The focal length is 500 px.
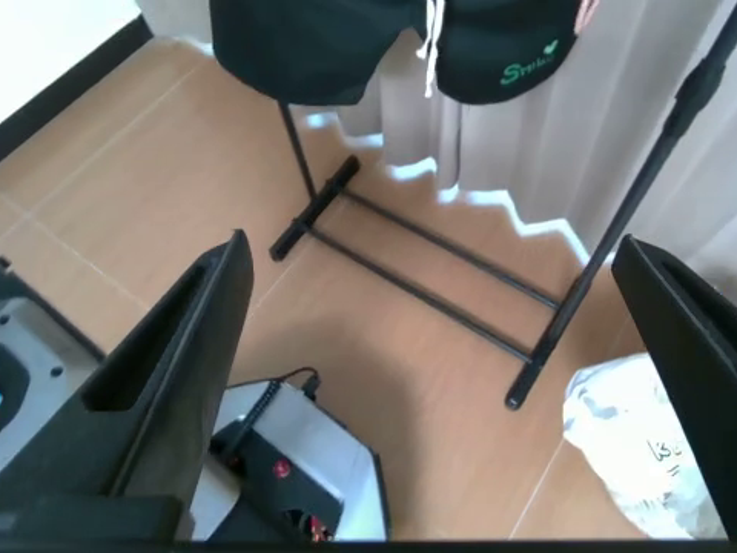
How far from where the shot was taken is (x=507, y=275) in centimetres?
133.2

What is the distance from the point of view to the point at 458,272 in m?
1.37

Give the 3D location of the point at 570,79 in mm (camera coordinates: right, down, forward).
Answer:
(394, -383, 932)

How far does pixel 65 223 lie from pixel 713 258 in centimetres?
179.2

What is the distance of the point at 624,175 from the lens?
3.378 feet

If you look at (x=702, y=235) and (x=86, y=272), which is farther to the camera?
(x=86, y=272)

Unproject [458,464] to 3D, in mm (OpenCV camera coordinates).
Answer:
(211, 439, 1133)

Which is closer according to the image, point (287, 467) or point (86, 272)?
point (287, 467)

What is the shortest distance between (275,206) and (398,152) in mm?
409

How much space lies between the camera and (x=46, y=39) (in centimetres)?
166.1

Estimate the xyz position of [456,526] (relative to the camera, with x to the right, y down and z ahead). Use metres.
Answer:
(0.198, 0.555, 1.076)

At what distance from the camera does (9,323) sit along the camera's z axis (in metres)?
0.35

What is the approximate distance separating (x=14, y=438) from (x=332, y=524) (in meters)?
0.68

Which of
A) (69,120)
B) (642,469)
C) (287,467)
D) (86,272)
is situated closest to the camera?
(642,469)

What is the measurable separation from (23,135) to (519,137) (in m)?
1.66

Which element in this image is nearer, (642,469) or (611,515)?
(642,469)

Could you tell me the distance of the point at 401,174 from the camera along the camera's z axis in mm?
1546

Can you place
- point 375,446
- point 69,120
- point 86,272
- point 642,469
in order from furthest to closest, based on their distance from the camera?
point 69,120 → point 86,272 → point 375,446 → point 642,469

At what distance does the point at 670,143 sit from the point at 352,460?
72.8 cm

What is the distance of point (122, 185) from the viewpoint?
63.79 inches

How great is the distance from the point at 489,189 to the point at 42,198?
4.595 ft

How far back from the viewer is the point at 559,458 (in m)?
1.11

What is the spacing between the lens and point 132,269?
1458mm
